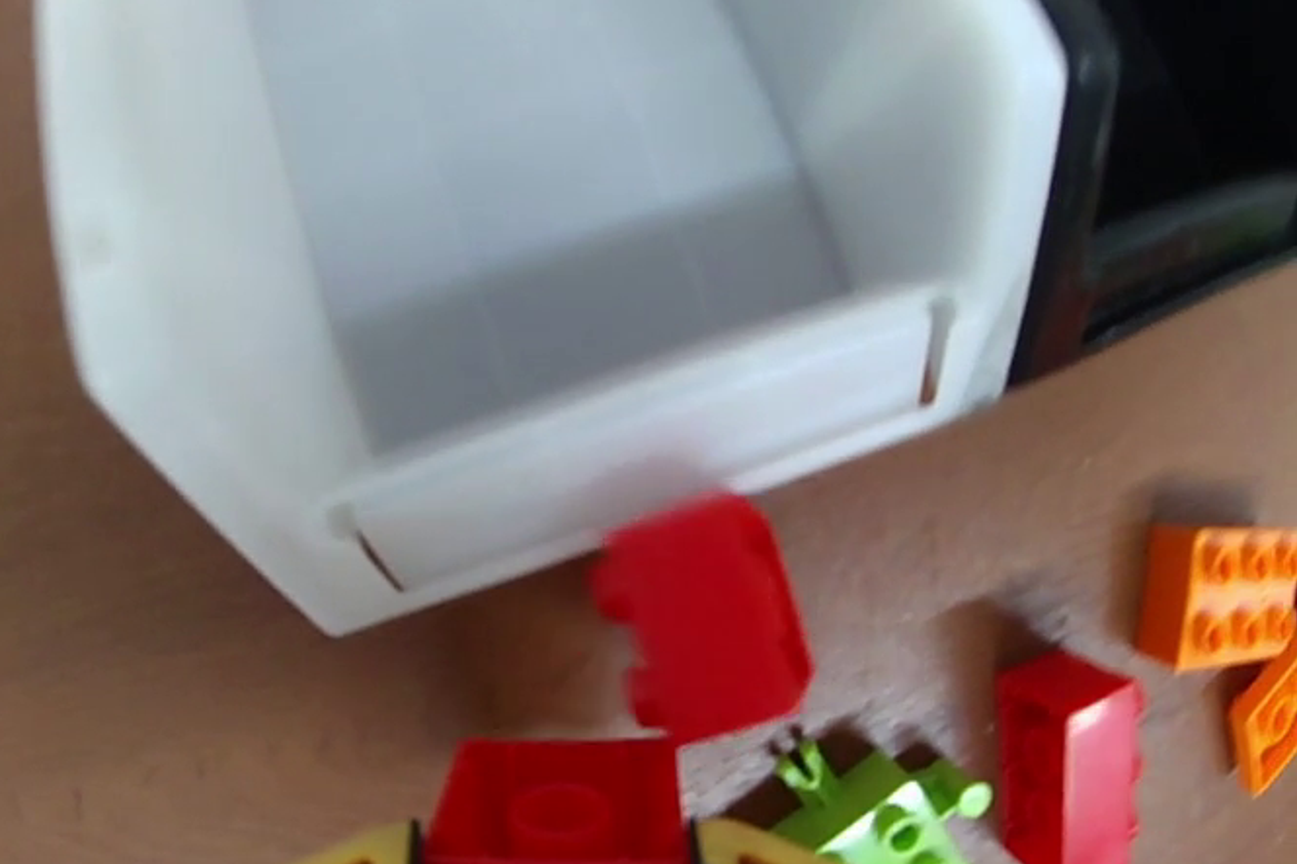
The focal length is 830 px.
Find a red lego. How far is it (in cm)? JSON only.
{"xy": [695, 580], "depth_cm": 11.2}
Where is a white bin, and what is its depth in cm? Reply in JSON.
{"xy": [488, 229], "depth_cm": 15.2}
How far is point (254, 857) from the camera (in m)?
0.16
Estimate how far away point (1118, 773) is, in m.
0.12
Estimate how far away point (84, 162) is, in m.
0.08
